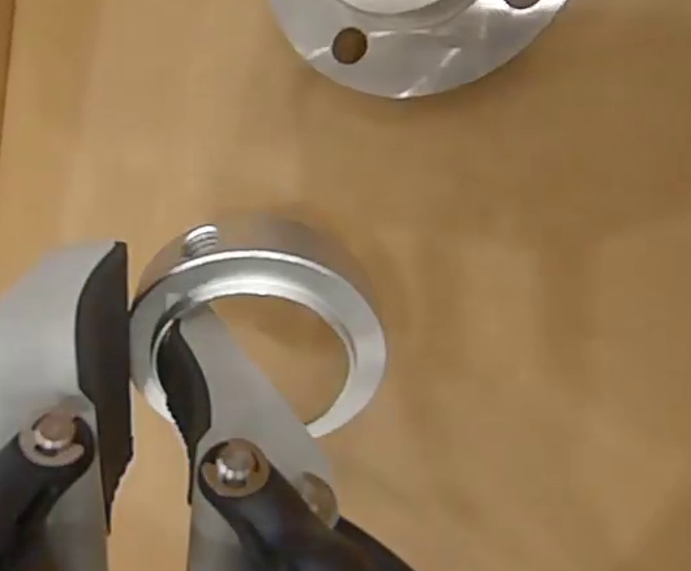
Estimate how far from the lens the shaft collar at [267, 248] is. around 11.3 centimetres
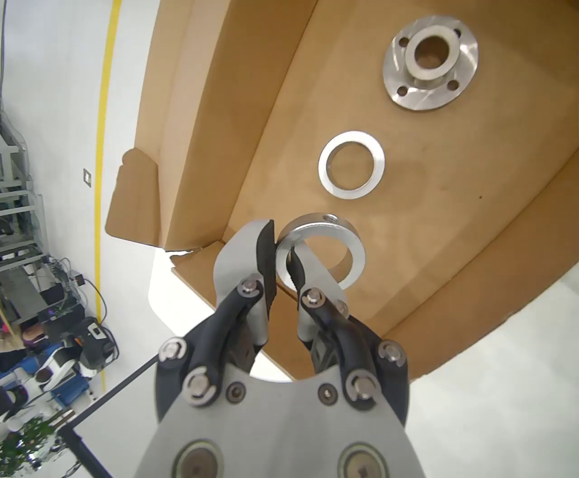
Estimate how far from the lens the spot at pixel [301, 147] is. around 18.8 centimetres
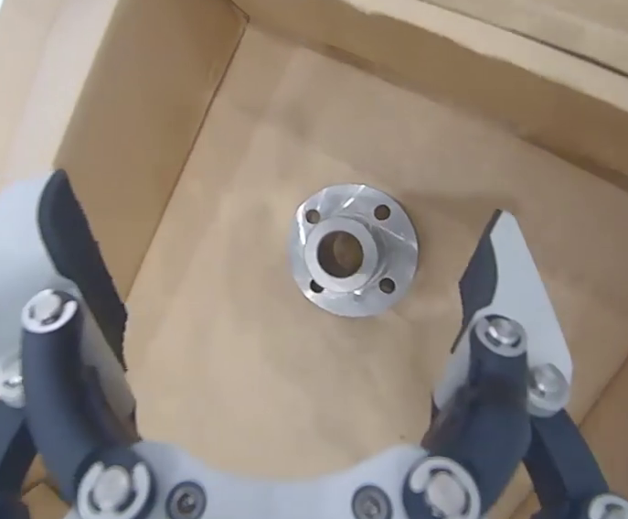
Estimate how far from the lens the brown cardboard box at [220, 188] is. around 21.1 centimetres
